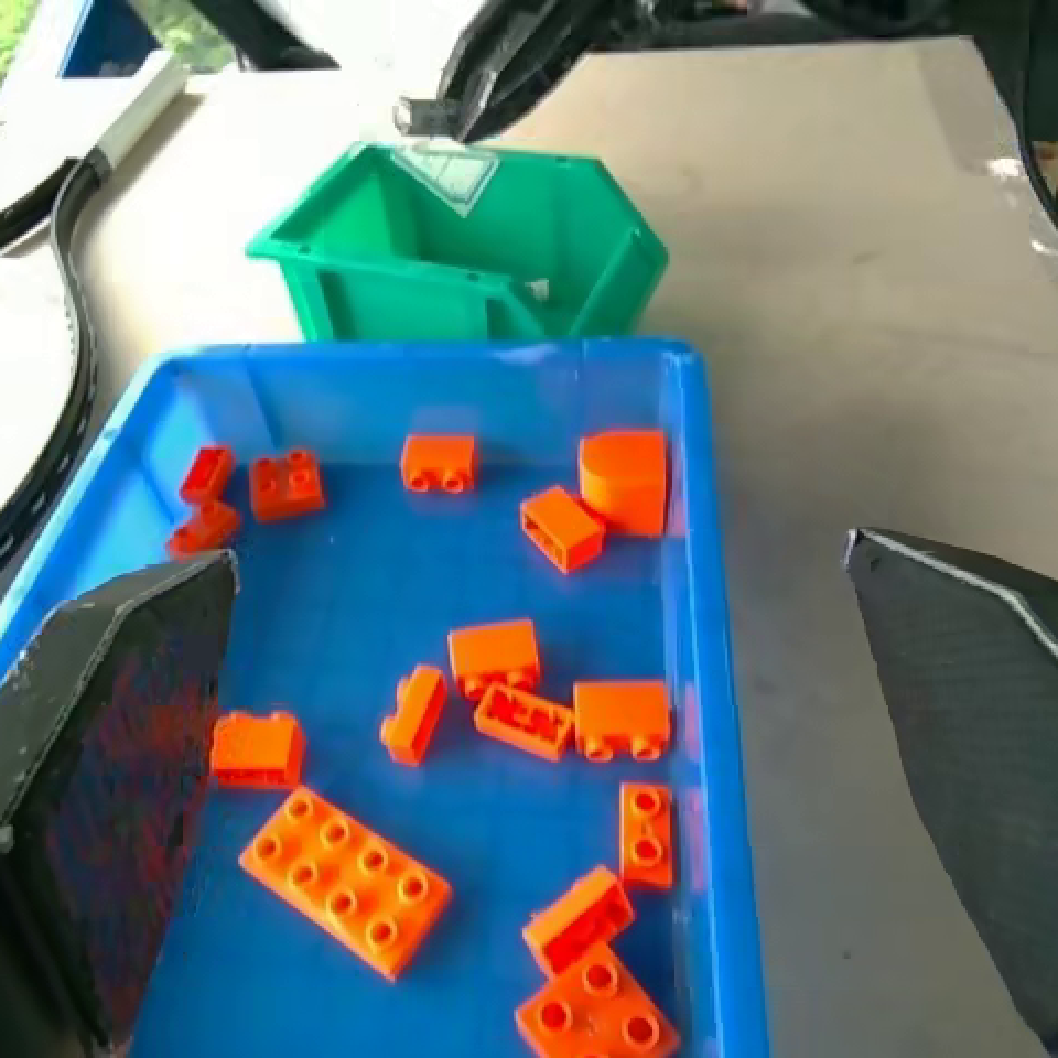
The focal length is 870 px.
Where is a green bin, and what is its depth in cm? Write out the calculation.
Pixel: (536, 247)
Edges: (252, 242), (660, 242)
Apparent size = 660 - 252 = 408 px
Actual size ≈ 18.8 cm
Depth = focal length * actual size / apparent size = 870 * 18.8 / 408 = 40.1 cm
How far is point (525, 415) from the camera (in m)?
0.352
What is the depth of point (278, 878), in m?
0.257
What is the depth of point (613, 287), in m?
0.395
